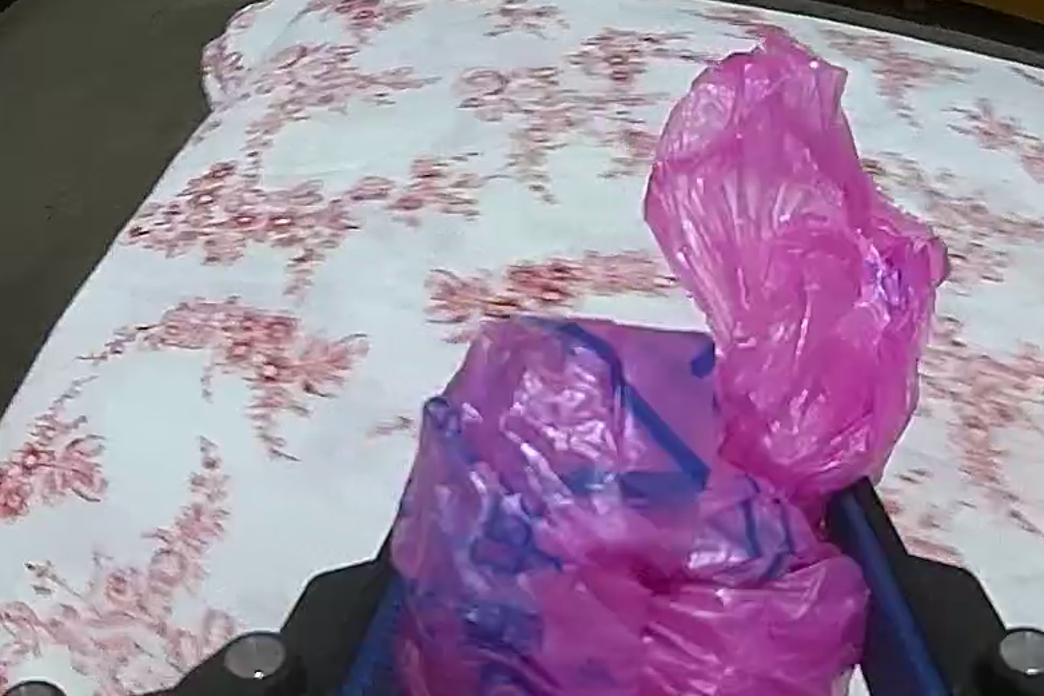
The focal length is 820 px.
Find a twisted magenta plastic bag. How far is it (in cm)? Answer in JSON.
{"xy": [630, 615], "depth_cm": 8.6}
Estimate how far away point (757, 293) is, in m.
0.12
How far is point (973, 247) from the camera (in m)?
0.25
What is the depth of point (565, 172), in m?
0.24
